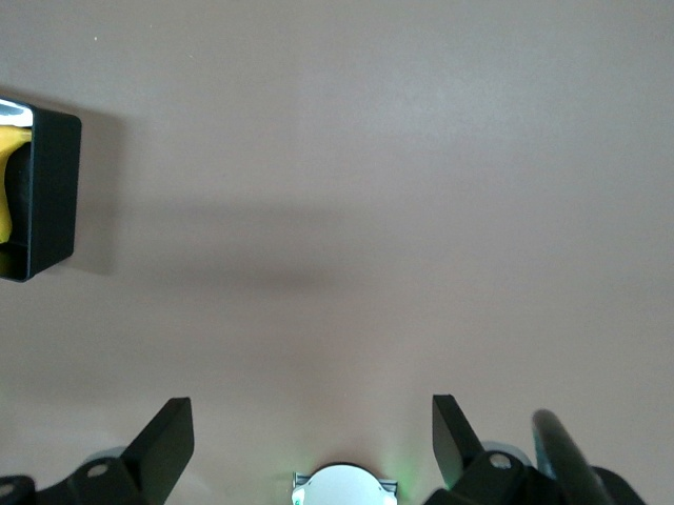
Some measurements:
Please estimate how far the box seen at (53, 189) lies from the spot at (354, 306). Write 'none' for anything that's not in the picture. 467mm.
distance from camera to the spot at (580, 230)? 595mm.
